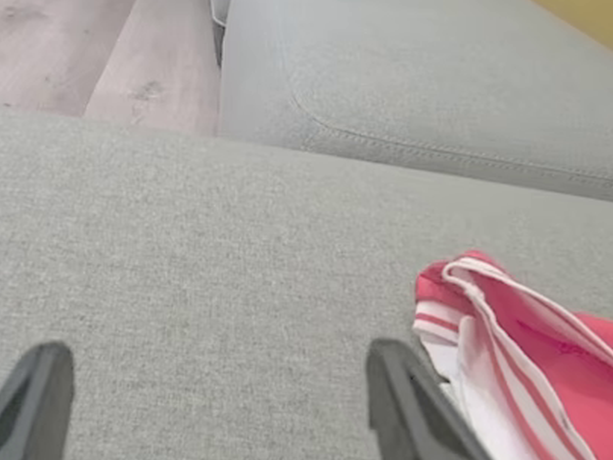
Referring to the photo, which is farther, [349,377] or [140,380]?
[349,377]

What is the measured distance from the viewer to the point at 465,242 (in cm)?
39.2

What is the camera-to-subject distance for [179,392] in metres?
0.243

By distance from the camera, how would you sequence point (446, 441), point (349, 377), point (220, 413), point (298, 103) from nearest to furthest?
point (446, 441) → point (220, 413) → point (349, 377) → point (298, 103)

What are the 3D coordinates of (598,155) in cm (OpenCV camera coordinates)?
(26.4, -6.6, 72.1)

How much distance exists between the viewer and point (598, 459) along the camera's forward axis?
0.230m

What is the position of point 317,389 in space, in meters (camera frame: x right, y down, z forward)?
(0.004, 0.056, 0.261)

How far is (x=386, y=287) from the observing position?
32.9cm

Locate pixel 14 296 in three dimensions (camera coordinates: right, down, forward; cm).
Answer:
(-10.9, 2.5, 26.6)

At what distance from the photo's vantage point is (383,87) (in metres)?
0.730

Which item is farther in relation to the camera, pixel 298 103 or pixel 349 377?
pixel 298 103

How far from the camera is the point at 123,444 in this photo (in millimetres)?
219

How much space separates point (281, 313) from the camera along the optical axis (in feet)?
0.966

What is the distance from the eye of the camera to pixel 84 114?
142.2 cm

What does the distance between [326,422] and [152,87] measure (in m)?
1.499

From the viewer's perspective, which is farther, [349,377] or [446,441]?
[349,377]

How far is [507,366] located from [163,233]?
158 mm

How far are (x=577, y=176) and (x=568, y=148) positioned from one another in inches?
1.22

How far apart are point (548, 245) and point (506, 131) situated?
32.1 cm

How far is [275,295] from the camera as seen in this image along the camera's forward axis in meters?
0.305

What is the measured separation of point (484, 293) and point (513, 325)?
1.6 cm

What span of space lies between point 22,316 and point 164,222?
97mm

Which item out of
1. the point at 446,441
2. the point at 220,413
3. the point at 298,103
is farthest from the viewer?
the point at 298,103
